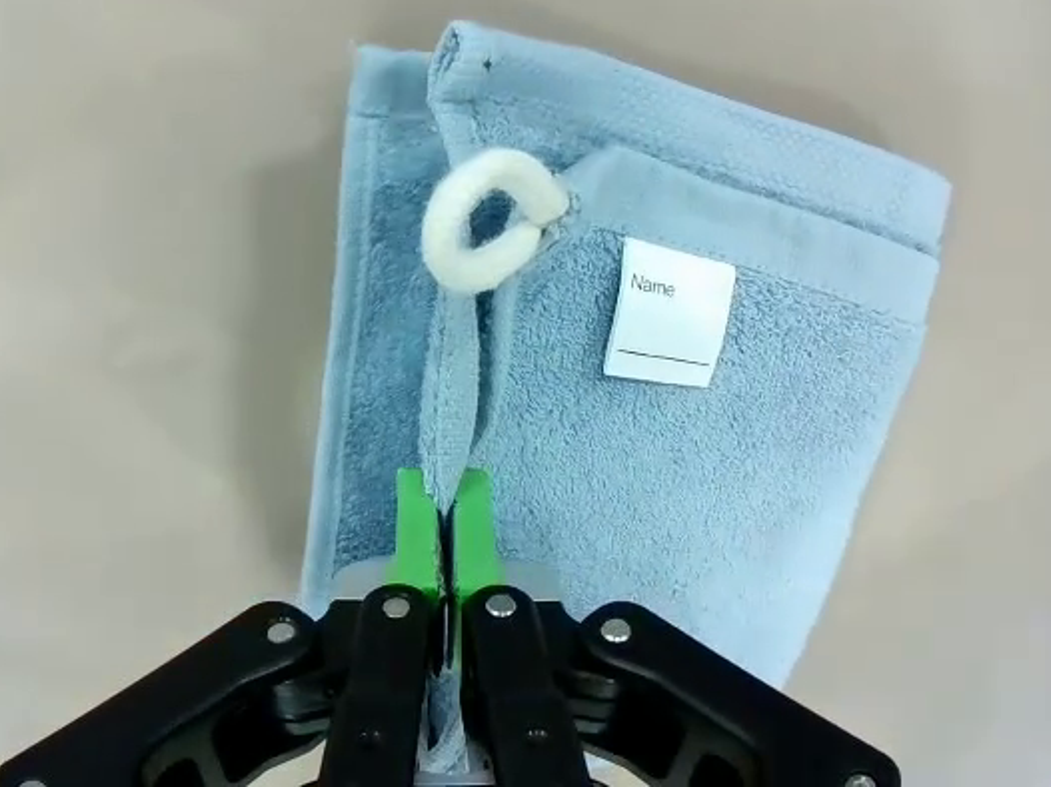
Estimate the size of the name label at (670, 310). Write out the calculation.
True size ~ 3.1 cm
Edges: (660, 382), (680, 251)
Size in the image = sqrt((680 - 660)**2 + (382 - 251)**2) = 133 px
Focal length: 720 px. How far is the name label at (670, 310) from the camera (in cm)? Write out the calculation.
Distance = focal length * true size / size in the image = 720 * 3.1 / 133 = 16.8 cm
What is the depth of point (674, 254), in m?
0.156
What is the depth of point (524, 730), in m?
0.078
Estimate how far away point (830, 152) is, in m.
0.150
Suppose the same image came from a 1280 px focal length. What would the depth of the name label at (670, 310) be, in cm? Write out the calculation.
Distance = focal length * true size / size in the image = 1280 * 3.1 / 133 = 29.8 cm
